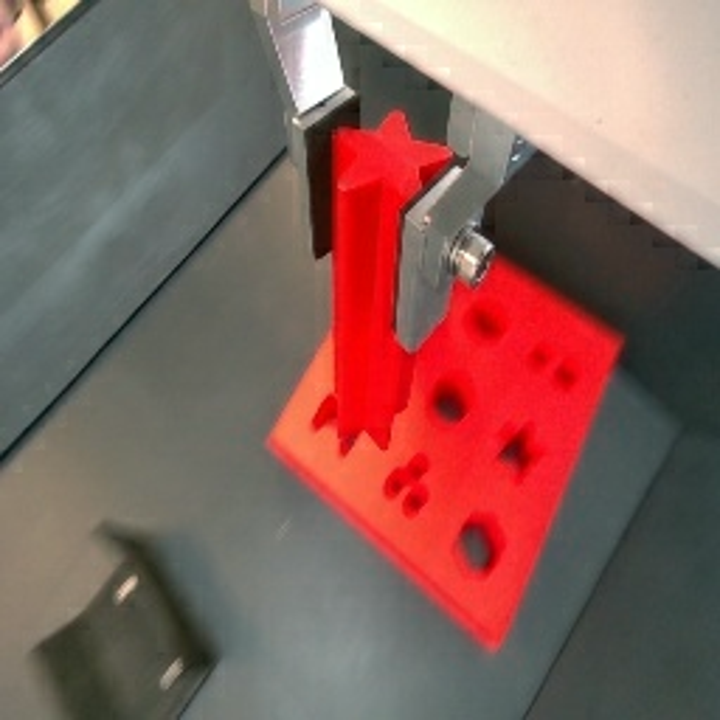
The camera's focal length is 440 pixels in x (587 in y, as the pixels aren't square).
Between pixel (383, 670) and pixel (167, 336), the object deeper in the scene is pixel (167, 336).
The distance between the lens and pixel (552, 637) is 14.8 in.
Pixel (667, 535) sits 14.4 in from the camera.
In this image, the depth of pixel (327, 386) is roughly 16.1 in.
